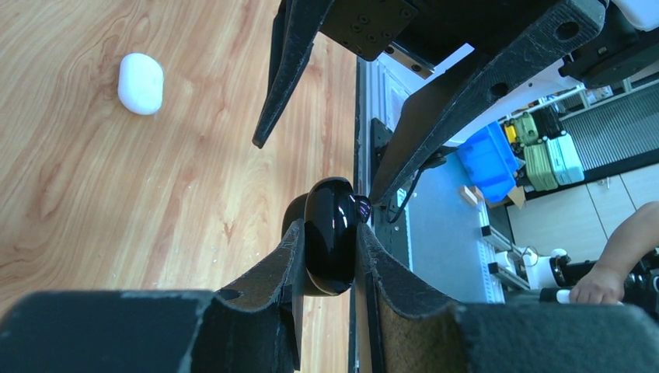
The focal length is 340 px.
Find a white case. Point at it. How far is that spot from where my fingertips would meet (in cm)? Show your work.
Where the fingertips would meet: at (332, 229), depth ≈ 14.9 cm
White case: at (563, 157), depth ≈ 363.1 cm
Ahead = object depth - fingertip depth = 363.1 - 14.9 = 348.2 cm
Right of the fingertips ≈ 249.0 cm
Down from the fingertips ≈ -37.0 cm
Distance = √(ahead² + right² + down²) = √(348.2² + 249.0² + (-37.0)²) = 429.7 cm
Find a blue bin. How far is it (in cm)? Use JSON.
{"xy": [486, 155], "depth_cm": 96.8}
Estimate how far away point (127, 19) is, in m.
0.366
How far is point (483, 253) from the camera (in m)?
0.911
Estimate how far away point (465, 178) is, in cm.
100.6
